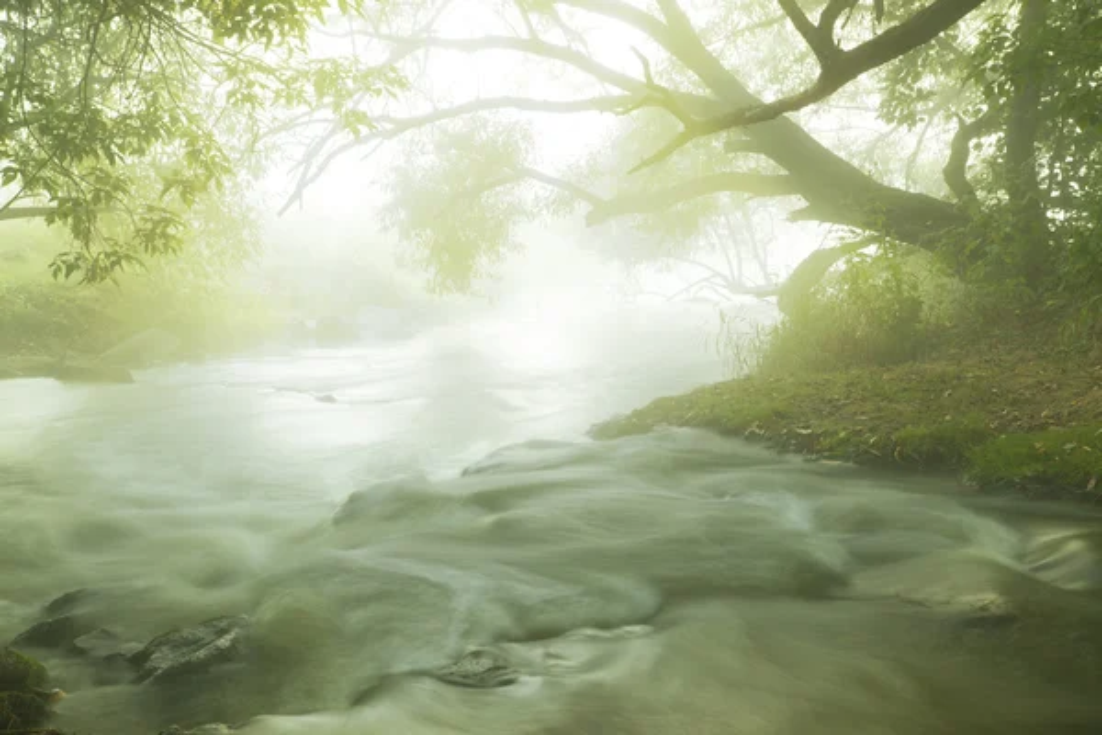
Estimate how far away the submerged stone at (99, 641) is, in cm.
470.3
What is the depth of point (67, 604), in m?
5.500
